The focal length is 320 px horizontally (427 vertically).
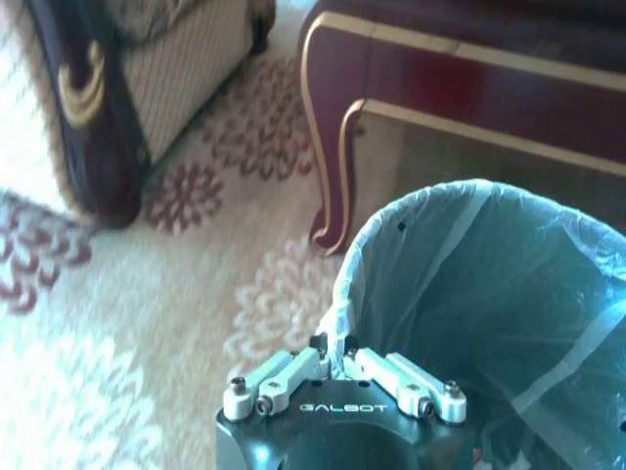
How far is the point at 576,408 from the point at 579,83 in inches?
14.47

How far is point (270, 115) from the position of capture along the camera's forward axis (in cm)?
111.6

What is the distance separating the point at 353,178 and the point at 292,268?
224 millimetres

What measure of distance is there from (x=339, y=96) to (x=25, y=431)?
0.693m

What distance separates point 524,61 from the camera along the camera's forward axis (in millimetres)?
440

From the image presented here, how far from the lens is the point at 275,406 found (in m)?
0.141

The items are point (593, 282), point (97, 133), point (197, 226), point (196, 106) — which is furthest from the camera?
point (196, 106)

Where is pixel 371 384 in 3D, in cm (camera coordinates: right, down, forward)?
(2.7, 5.4, 15.6)

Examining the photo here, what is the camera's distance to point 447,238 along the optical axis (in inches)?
9.31

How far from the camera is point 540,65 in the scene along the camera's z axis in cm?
43.7

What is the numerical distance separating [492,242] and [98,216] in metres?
0.804

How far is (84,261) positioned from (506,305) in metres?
0.852

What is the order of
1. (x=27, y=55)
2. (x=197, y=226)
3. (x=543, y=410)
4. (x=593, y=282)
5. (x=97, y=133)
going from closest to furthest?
(x=593, y=282) → (x=543, y=410) → (x=27, y=55) → (x=97, y=133) → (x=197, y=226)

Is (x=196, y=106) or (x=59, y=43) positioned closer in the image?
(x=59, y=43)

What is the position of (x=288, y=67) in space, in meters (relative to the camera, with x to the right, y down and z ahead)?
(-0.110, -0.517, 1.294)

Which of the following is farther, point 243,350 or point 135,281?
point 135,281

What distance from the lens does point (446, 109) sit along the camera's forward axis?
20.18 inches

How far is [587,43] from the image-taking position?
15.81 inches

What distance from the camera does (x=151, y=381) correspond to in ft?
1.988

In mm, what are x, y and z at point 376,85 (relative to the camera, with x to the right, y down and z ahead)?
(102, -189, 530)

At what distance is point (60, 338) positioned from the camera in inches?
25.15

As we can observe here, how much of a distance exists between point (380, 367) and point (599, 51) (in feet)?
1.543

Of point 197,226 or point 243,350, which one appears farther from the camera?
point 197,226
